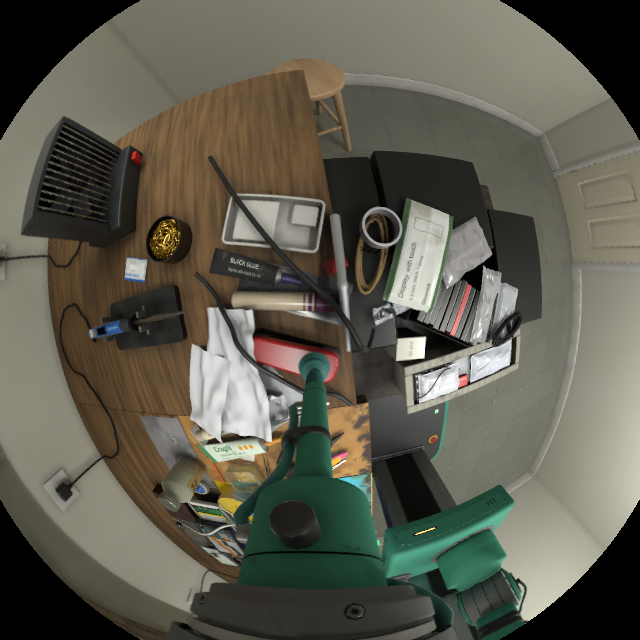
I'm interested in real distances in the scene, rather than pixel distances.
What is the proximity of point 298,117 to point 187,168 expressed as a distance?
170 millimetres

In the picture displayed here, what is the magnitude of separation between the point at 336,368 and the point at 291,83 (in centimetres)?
42.3

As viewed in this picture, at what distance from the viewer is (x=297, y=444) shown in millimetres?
103

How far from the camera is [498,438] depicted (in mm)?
1183

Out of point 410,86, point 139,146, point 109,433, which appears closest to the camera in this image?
point 139,146

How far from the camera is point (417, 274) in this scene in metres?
0.35

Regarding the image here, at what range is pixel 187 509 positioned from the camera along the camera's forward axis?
28.5 centimetres

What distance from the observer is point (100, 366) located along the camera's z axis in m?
0.26

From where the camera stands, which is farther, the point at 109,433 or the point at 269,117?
the point at 109,433

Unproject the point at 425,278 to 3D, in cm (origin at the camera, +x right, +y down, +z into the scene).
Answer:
(18.4, -7.3, 35.2)

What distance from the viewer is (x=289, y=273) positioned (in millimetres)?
245

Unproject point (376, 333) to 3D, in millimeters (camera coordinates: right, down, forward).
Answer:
(101, 24, 386)

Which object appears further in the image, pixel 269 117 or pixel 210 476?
pixel 210 476

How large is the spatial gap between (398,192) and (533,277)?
423mm

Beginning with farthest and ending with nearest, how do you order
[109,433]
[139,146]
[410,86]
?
[410,86]
[109,433]
[139,146]

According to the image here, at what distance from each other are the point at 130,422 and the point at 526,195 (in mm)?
2223

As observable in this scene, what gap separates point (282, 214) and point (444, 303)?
1.093ft

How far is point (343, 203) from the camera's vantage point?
350 millimetres

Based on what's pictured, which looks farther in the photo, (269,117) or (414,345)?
(414,345)

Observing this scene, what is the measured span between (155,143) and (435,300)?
0.57 m

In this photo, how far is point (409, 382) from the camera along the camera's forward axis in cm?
45.3

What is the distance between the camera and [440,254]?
13.39 inches

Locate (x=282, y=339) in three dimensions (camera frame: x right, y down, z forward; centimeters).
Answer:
(-4.3, 2.2, 25.1)
